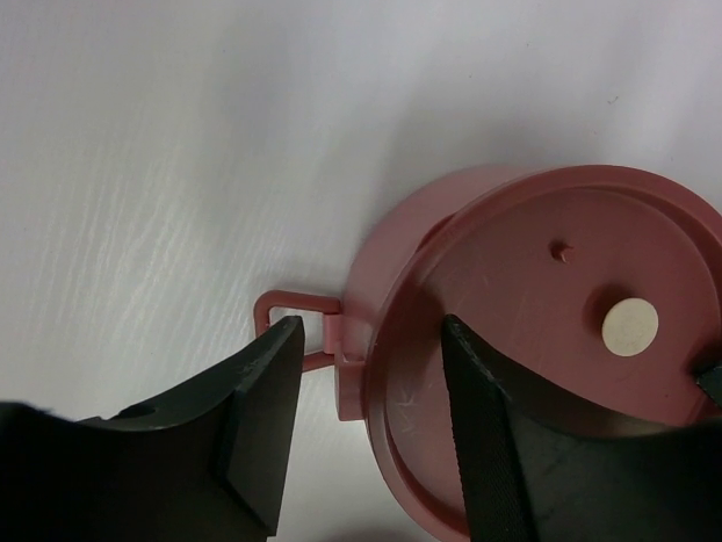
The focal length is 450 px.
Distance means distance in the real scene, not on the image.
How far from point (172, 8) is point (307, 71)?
0.178ft

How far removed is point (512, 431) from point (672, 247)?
121 mm

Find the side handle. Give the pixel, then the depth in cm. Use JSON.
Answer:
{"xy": [296, 301], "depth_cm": 19.9}

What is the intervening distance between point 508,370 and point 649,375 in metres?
0.103

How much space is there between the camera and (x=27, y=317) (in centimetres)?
18.6

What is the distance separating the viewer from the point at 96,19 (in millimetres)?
166

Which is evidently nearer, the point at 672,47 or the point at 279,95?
the point at 279,95

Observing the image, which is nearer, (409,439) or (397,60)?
(409,439)

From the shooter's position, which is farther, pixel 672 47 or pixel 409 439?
pixel 672 47

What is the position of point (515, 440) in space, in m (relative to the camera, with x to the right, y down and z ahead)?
(0.025, 0.027, 0.072)

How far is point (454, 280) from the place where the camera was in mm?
142

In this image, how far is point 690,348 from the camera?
16.5 centimetres

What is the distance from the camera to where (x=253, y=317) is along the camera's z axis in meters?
0.200

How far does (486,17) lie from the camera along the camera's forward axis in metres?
0.189

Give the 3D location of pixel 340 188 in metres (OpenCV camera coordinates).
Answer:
(-0.009, -0.035, 0.195)

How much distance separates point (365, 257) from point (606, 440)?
156 mm

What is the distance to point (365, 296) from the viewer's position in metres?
0.183

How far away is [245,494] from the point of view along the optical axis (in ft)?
0.288
